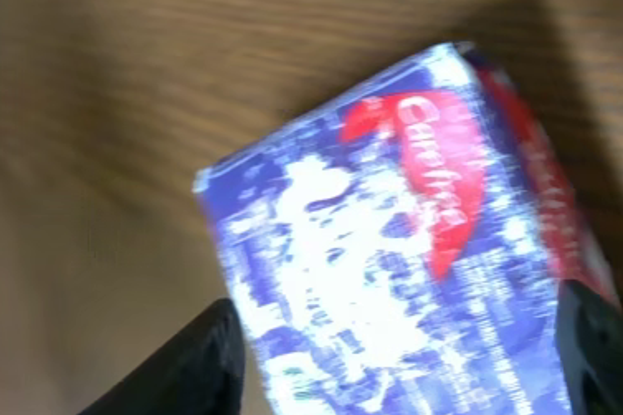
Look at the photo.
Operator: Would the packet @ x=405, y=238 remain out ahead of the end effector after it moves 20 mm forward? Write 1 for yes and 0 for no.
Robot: 1
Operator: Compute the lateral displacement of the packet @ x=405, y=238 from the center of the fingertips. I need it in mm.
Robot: Looks like 5 mm right.
